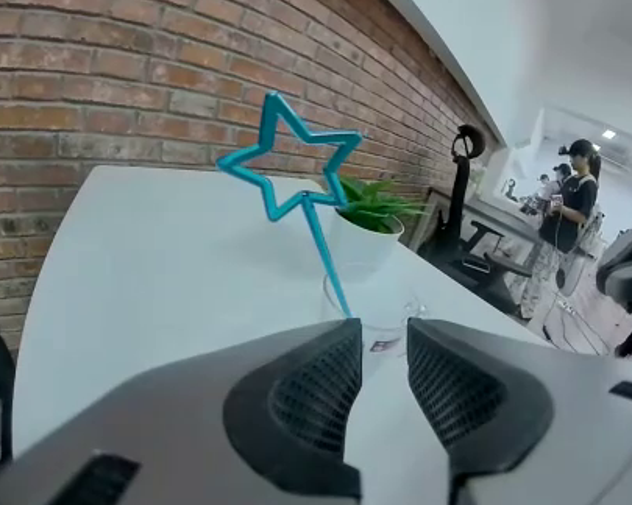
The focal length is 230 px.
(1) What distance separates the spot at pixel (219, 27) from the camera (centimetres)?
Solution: About 41 cm.
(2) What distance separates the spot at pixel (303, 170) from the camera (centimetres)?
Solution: About 81 cm.
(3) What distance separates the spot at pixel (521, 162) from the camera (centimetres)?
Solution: About 320 cm.
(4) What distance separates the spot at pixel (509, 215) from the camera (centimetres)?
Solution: About 142 cm.
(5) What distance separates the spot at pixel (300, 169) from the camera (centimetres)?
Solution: About 80 cm.
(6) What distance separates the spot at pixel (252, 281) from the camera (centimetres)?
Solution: About 34 cm.
